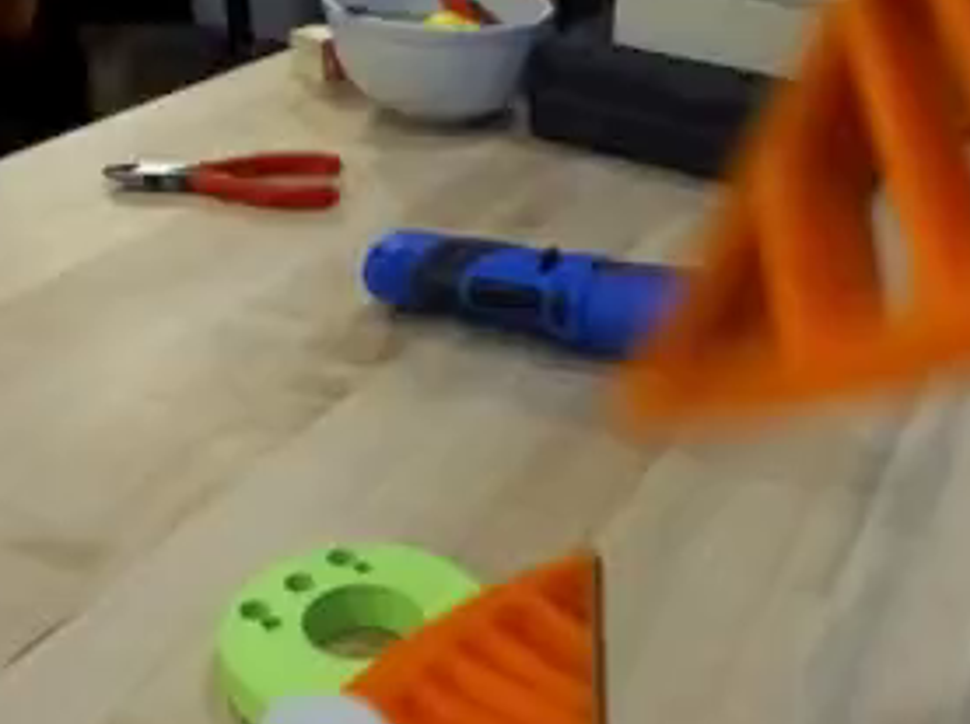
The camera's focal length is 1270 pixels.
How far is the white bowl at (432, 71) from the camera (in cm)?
79.0
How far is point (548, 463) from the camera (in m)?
0.52
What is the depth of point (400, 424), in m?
0.54
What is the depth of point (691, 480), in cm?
52.0
